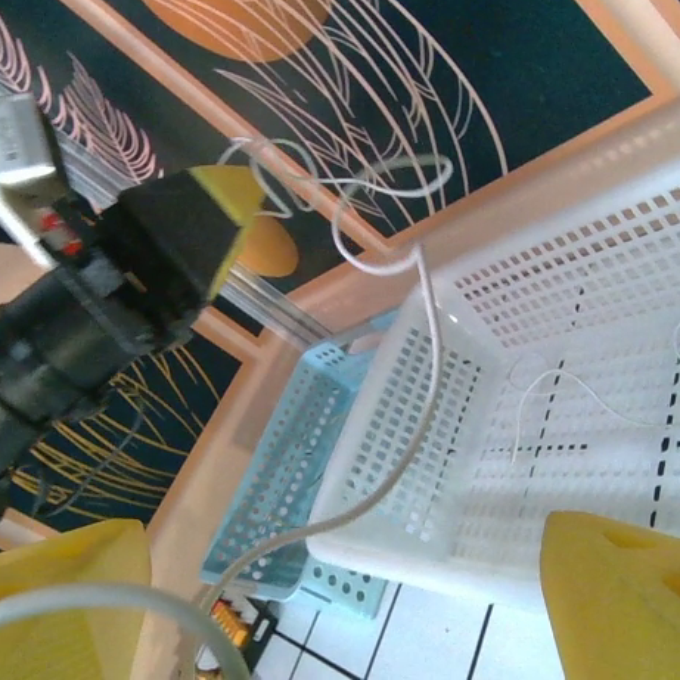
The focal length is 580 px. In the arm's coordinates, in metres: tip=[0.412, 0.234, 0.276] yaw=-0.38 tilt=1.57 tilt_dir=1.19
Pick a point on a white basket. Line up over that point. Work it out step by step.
White basket: pixel (586, 292)
Going straight down, the gripper lands: right of the picture
Offset right in the picture ≈ 0.054 m (as if seen from straight overhead; perspective puts the point's pixel left of the landing spot)
Offset up in the picture ≈ 0.335 m
Picture right, in the arm's axes = (cos(yaw), sin(yaw)) = (cos(-0.38), sin(-0.38)) = (0.929, -0.371)
Picture up, in the arm's axes = (-sin(yaw), cos(yaw)) = (0.371, 0.929)
Move = offset right × picture right + offset up × picture up = 0.054 × (0.929, -0.371) + 0.335 × (0.371, 0.929) = (0.174, 0.291) m
Target = tip + move = (0.412, 0.234) + (0.174, 0.291) = (0.586, 0.525) m
Distance to move = √(0.174² + 0.291²) = 0.339 m
Already lined up (within 0.02 m)? 0.339 ≥ 0.02, so no
